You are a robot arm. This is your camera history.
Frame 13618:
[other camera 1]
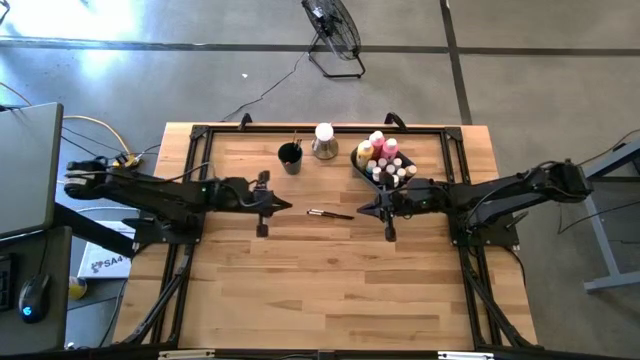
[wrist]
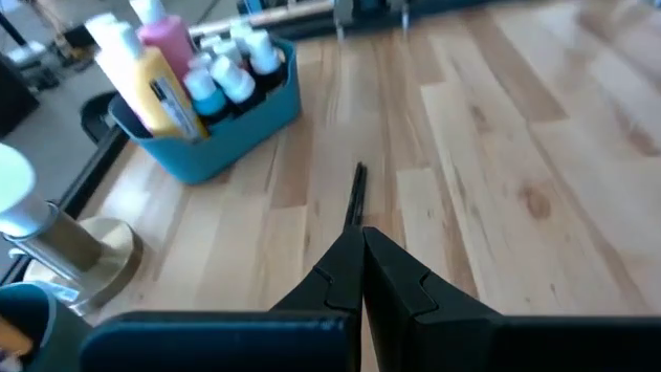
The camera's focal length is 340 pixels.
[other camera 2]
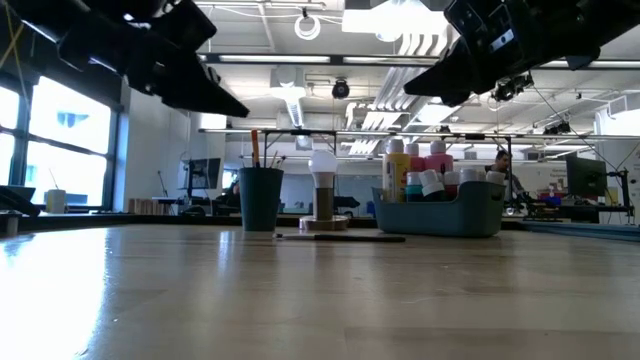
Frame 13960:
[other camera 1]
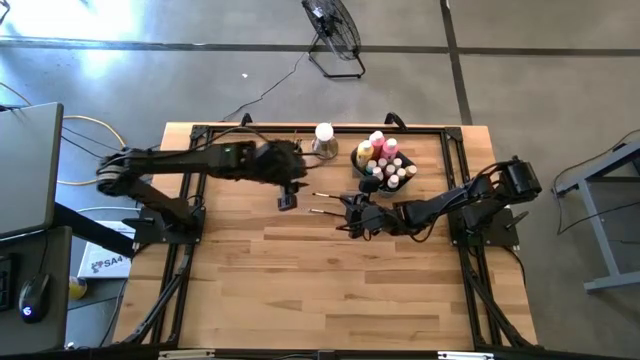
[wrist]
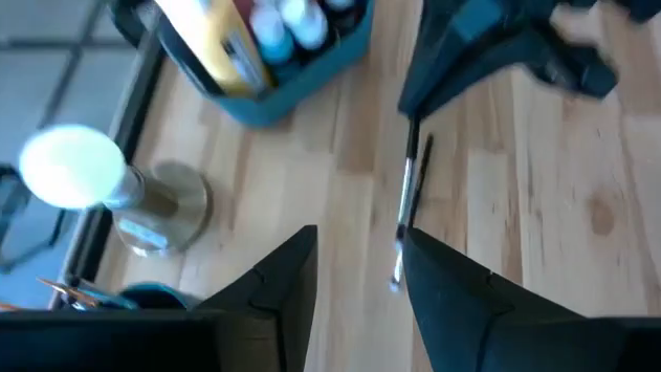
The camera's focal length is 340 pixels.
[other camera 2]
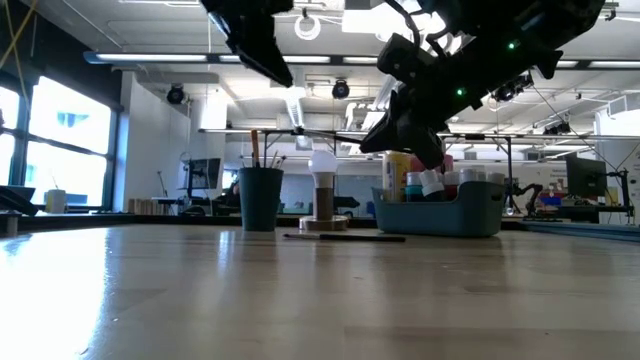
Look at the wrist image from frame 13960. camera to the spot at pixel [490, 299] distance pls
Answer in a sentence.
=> The depth of the spot at pixel [490, 299] is 2.5in.
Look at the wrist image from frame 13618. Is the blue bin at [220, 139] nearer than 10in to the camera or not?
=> no
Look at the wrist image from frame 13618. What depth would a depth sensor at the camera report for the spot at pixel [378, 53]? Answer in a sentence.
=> The camera sees the spot at pixel [378, 53] at a depth of 20.0in.
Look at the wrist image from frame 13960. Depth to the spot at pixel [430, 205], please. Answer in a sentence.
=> The camera is separated from the spot at pixel [430, 205] by 12.4in.
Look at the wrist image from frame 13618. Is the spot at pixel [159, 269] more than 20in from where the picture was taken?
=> no
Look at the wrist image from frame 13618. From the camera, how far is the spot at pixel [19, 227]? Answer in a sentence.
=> The estimated depth of the spot at pixel [19, 227] from the camera is 9.8in.
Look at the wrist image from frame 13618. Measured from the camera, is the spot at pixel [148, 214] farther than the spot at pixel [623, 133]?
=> yes
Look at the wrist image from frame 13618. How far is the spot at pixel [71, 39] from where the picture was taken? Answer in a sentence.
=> The image puts the spot at pixel [71, 39] at a depth of 134.5in.
